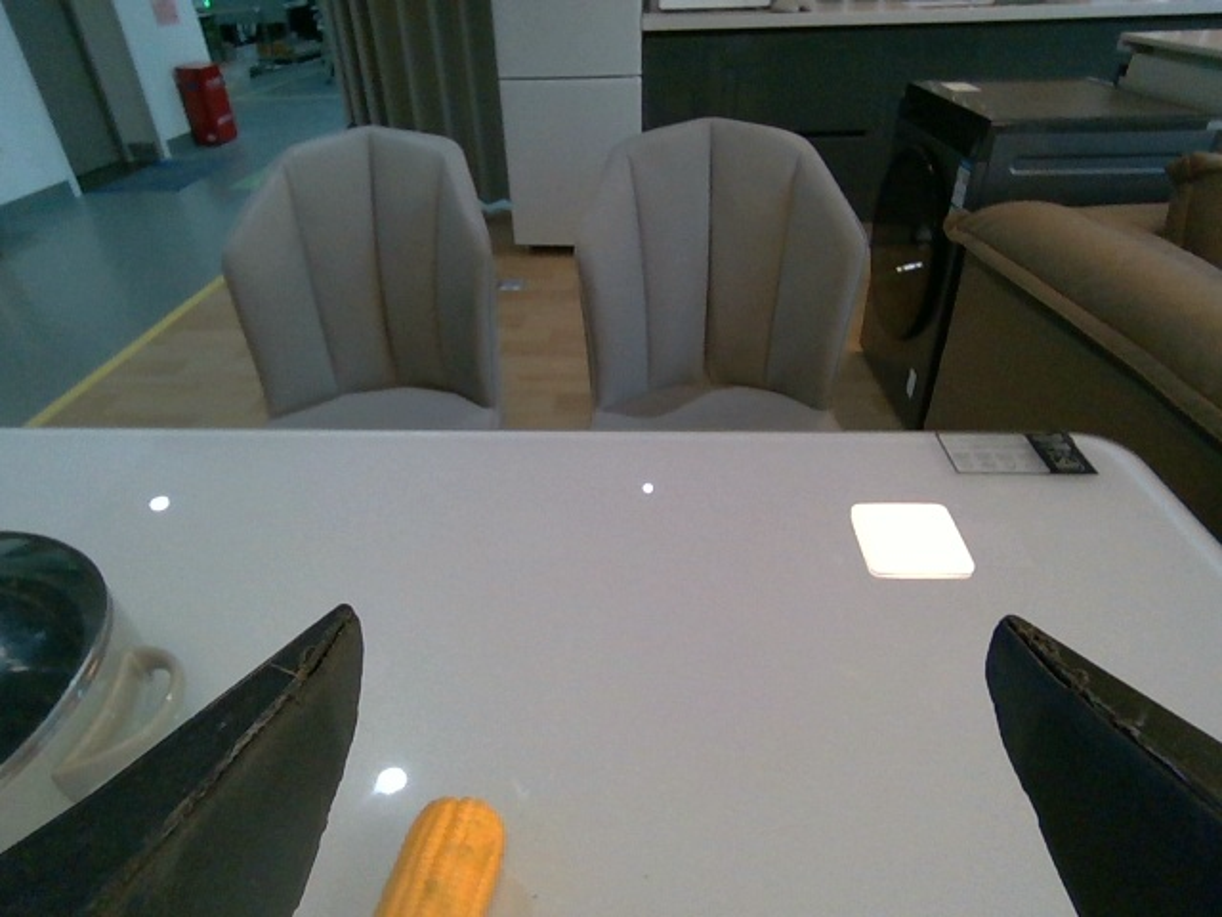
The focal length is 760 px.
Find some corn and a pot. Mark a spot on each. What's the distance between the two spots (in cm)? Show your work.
Corn: pixel (447, 868), depth ≈ 36.2 cm
Pot: pixel (90, 698), depth ≈ 36.8 cm
Offset across the image ≈ 19.3 cm
Depth offset = 36.8 - 36.2 = 0.6 cm
Straight-line distance = sqrt(offset across the image^2 + depth offset^2) = sqrt(19.3^2 + 0.6^2) = 19.3 cm
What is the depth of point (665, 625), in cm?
58.2
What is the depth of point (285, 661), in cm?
8.6
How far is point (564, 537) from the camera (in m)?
0.68
